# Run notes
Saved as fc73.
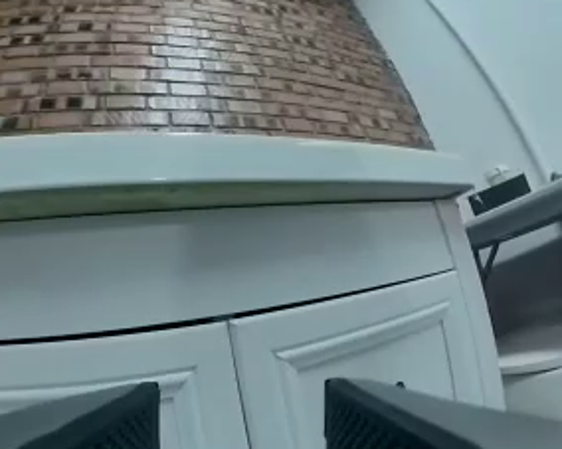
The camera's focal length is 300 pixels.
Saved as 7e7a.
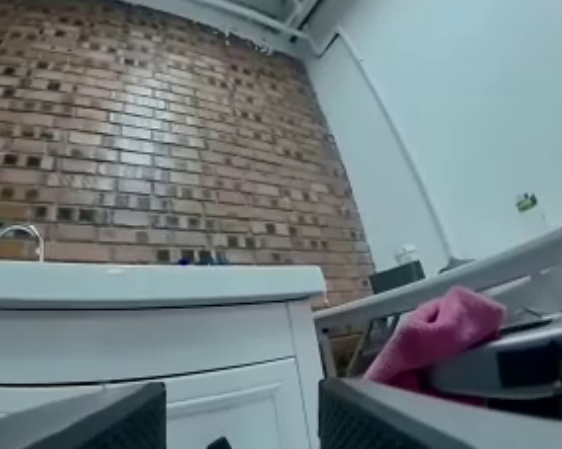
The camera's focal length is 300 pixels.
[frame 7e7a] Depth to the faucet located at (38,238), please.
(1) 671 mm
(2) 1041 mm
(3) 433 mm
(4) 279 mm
1
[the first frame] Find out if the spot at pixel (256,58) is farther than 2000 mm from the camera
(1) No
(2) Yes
1
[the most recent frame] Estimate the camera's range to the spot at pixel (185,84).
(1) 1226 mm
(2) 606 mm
1
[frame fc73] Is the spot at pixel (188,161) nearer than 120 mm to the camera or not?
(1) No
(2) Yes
1
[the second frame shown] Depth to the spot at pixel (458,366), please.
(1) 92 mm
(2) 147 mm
2
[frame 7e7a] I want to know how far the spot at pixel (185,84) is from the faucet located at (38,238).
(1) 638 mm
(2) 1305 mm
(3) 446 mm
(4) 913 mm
4
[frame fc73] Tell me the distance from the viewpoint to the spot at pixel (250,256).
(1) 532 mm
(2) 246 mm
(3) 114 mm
2
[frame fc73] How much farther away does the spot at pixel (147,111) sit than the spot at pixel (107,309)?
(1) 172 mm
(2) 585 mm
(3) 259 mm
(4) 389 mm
2
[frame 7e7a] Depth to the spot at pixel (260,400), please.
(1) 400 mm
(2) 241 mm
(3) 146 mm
1
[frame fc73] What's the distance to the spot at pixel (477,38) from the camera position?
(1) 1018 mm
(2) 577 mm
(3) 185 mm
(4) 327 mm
1
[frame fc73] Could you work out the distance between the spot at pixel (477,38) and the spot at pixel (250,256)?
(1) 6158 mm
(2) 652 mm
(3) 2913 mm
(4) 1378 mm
4
